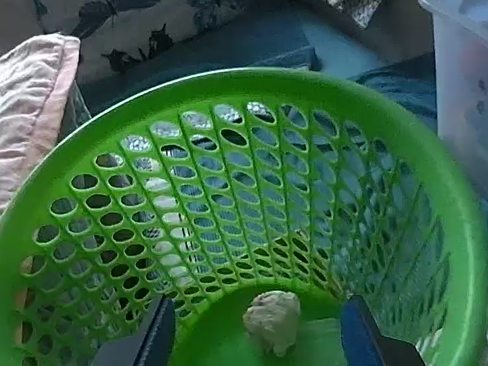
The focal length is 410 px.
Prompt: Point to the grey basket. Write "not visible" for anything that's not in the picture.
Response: not visible

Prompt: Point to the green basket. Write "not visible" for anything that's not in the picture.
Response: (41, 197)

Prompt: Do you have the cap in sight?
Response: No.

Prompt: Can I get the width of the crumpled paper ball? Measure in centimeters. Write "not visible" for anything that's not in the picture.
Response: 5.3 cm.

